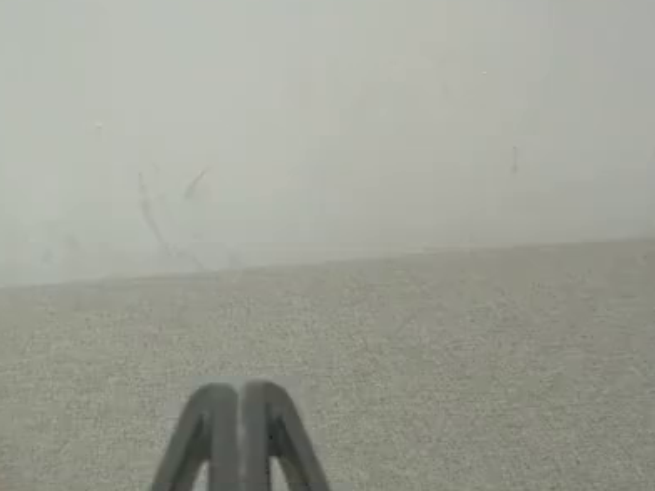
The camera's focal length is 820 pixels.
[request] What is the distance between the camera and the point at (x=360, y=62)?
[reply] The point at (x=360, y=62) sits about 0.556 m away.
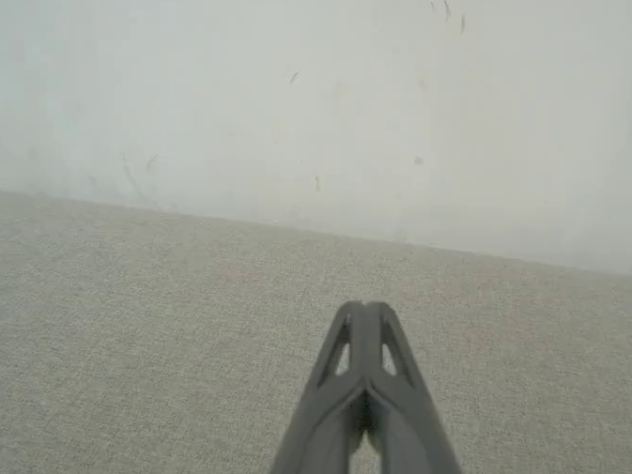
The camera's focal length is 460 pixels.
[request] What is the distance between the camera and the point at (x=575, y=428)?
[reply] The point at (x=575, y=428) sits about 0.258 m away.
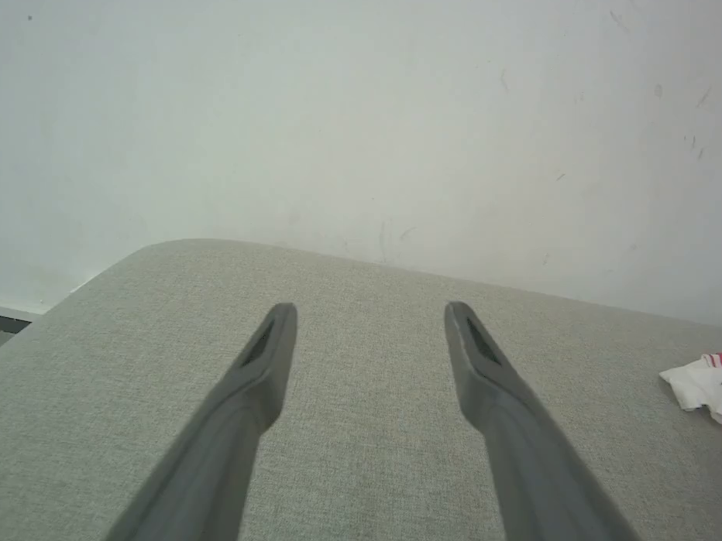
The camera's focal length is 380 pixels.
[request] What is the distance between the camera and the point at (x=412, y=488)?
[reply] The point at (x=412, y=488) sits about 0.213 m away.
